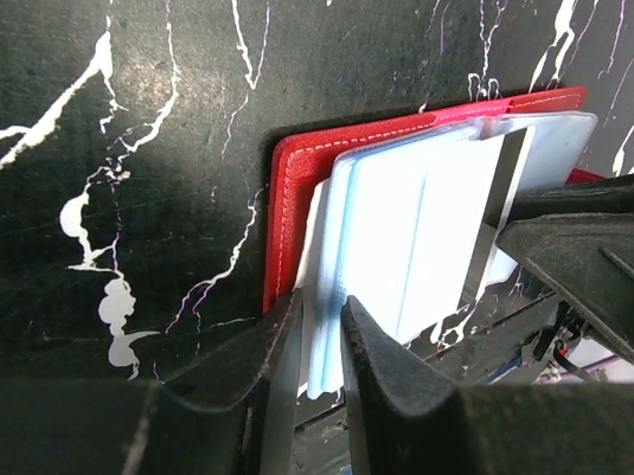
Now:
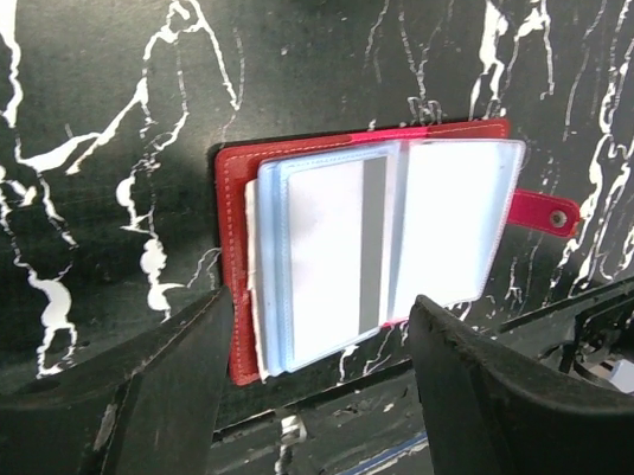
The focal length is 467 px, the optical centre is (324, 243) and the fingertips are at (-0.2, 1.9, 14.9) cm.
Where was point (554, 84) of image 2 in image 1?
[613, 61]
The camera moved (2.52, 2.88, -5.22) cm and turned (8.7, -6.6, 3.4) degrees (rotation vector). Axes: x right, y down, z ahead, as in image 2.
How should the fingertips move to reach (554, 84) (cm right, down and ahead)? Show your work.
Match in image 1: (613, 61)
Lens distortion: small
With the camera's turn undone = (613, 61) rotated by (-8.7, 6.6, -3.4) degrees = (666, 109)
Parallax in x = 666 - 554 = 112 px
Pixels from centre = 666 - 324 = 342 px
Depth = (focal length × move right - pixels from centre × move ahead) / parallax = (467 × 2.52 - 342 × (-5.22)) / 112 = (1176.84 - (-1785.24)) / 112 = 2962.08 / 112 = 26.4 cm
Right of the camera ≈ 13.2 cm
Down from the camera ≈ -9.2 cm
From the fingertips = (right, down, depth) - fingertips = (13.2, -9.2, 26.4) - (-0.2, 1.9, 14.9) = (13.4, -11.1, 11.5) cm
Is that point where the fingertips would close? no
